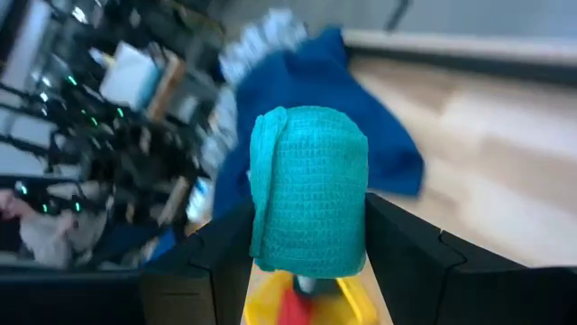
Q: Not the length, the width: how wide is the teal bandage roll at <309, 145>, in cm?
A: 4.0
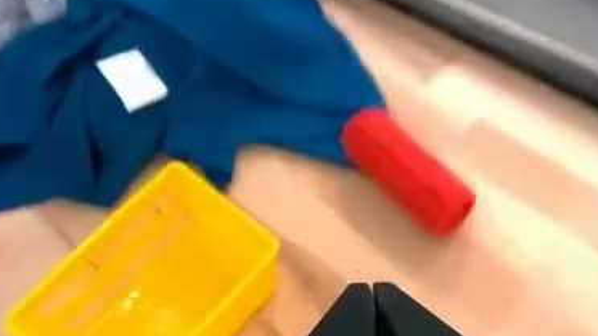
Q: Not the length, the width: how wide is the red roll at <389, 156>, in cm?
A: 3.8
